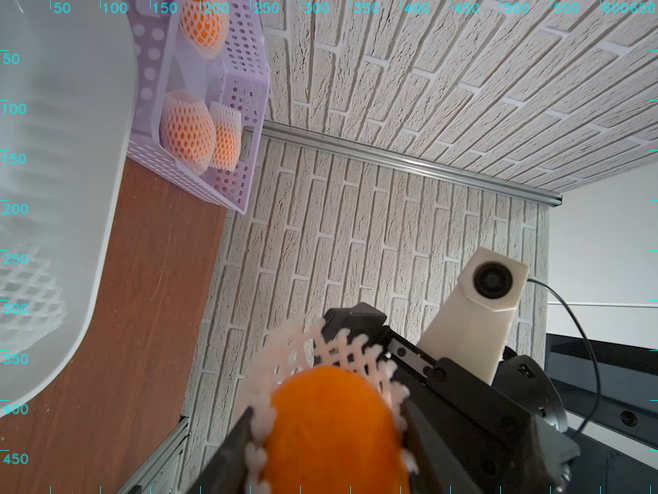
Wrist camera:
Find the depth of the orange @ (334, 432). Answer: About 73 mm.
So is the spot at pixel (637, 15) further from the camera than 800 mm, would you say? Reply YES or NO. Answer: NO.
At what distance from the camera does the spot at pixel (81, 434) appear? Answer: About 305 mm.
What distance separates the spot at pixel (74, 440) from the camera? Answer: About 298 mm.
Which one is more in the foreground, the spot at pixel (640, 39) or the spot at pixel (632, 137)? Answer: The spot at pixel (640, 39).
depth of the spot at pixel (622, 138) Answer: About 559 mm.
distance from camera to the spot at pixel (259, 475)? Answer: About 72 mm.
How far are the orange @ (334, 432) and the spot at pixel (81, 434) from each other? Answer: About 390 mm.
